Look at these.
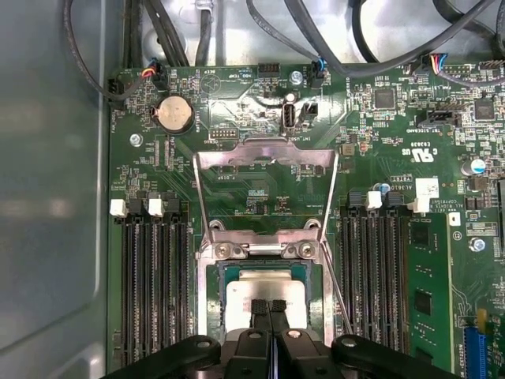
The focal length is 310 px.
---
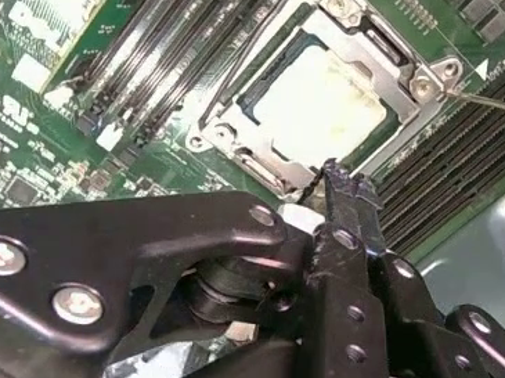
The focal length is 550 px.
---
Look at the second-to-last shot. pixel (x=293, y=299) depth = 164 mm
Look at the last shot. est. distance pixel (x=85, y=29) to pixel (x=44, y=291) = 137 mm
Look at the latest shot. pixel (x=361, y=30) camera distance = 211 mm
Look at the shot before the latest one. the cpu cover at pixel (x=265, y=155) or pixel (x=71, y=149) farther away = the cpu cover at pixel (x=265, y=155)
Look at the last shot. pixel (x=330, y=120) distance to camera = 223 mm
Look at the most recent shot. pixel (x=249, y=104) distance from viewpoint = 226 mm
